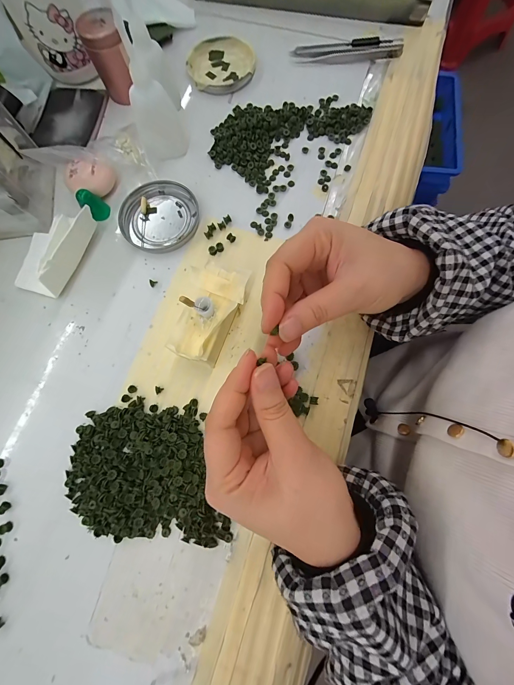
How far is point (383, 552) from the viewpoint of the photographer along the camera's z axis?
0.152 m

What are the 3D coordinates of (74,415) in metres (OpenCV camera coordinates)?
(-0.157, 0.062, 0.257)

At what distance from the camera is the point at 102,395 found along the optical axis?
26.0cm

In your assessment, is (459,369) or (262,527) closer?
(262,527)

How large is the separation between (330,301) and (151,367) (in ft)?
0.568

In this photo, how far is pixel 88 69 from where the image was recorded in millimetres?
325

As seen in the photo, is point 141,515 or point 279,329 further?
point 141,515

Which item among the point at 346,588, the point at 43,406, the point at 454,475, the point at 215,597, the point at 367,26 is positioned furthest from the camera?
the point at 367,26

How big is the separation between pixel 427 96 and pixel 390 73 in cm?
5.0

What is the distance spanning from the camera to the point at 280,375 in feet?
0.589

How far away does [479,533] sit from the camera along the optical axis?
0.170 meters

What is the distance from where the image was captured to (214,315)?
0.238 m

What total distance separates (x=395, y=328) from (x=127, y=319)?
0.239m

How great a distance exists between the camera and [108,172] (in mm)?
288

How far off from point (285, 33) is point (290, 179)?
22.2cm

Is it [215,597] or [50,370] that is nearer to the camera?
[215,597]

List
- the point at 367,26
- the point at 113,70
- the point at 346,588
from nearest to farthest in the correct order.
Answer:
1. the point at 346,588
2. the point at 113,70
3. the point at 367,26

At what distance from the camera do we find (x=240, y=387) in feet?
0.518

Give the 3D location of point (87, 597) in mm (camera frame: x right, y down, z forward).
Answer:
(-128, 192, 229)

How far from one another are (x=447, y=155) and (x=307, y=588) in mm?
1089

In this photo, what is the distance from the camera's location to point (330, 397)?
250 mm

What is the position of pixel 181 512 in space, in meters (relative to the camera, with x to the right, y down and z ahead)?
(-0.057, 0.130, 0.229)

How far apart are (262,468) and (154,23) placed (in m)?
0.505
